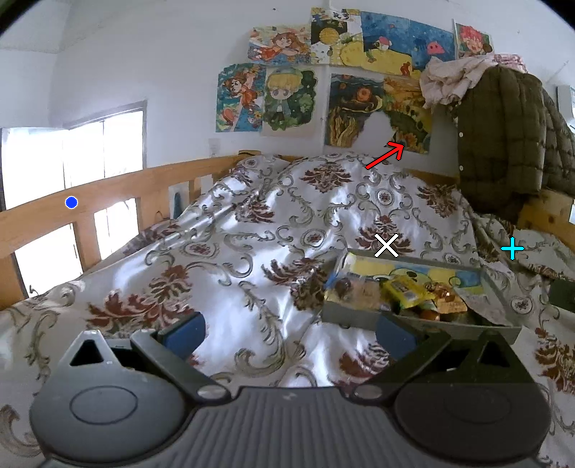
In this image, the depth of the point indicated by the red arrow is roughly 1135mm.
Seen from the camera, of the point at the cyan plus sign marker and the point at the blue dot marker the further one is the point at the cyan plus sign marker.
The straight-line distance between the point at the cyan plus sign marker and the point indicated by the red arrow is 769mm.
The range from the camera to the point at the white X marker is 676mm.
